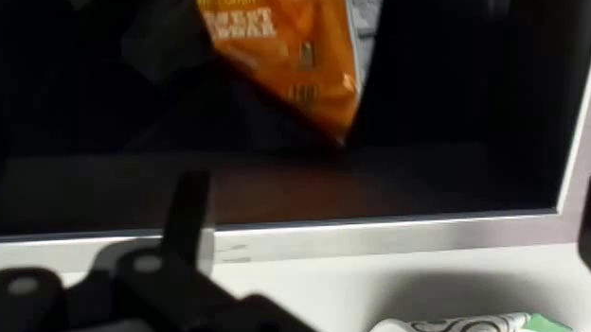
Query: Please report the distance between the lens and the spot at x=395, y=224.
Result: approx. 30.9cm
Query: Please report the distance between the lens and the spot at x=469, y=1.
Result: approx. 34.0cm
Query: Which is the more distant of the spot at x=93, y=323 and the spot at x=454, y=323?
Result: the spot at x=454, y=323
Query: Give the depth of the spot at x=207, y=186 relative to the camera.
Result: approx. 14.8cm
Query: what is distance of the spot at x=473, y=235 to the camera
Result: approx. 31.9cm
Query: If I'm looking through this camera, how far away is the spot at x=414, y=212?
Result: approx. 31.4cm
